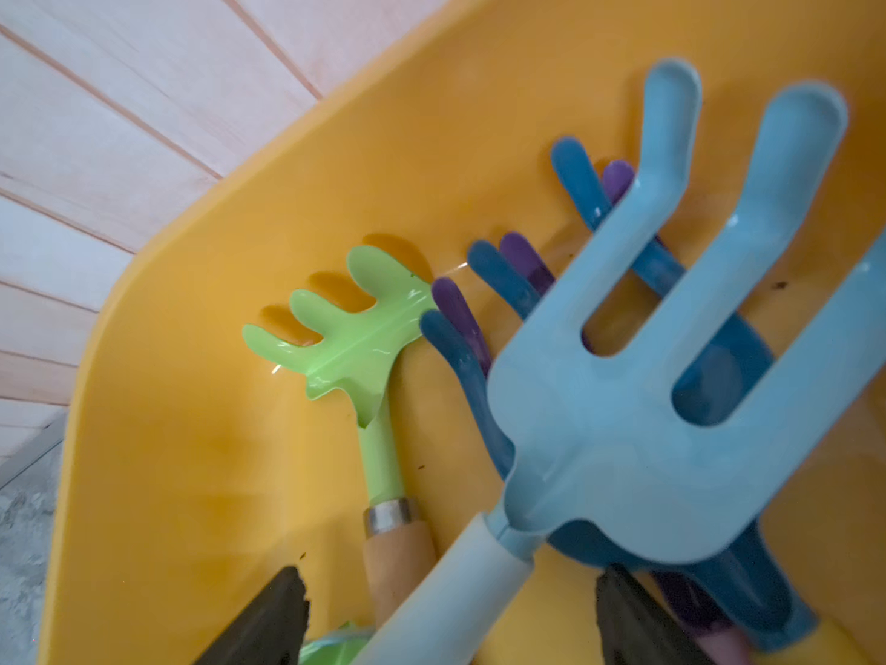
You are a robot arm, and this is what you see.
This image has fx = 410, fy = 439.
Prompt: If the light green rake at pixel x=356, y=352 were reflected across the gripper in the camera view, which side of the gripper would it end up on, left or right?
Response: right

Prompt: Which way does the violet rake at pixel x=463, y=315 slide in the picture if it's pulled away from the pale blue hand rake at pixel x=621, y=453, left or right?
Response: left

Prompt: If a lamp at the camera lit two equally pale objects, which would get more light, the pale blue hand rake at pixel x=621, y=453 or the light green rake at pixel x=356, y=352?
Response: the pale blue hand rake

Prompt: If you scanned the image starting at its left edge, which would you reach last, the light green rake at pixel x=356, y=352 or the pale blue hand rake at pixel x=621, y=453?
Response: the pale blue hand rake

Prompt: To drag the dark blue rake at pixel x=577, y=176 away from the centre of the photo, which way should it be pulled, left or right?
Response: right

